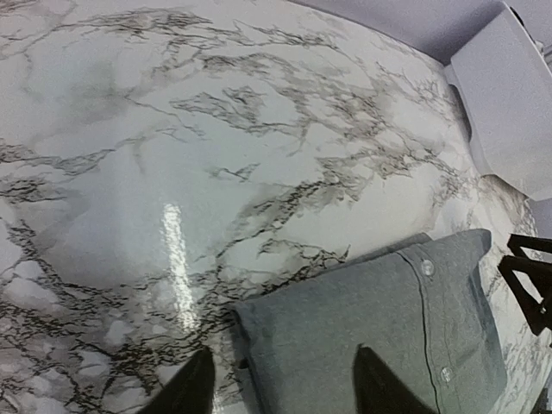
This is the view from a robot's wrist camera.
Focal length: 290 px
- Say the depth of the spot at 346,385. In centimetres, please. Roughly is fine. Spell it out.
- Fifteen centimetres
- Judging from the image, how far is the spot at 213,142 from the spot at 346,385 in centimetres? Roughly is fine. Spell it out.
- Seventeen centimetres
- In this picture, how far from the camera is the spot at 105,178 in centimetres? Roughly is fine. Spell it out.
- Fifteen centimetres
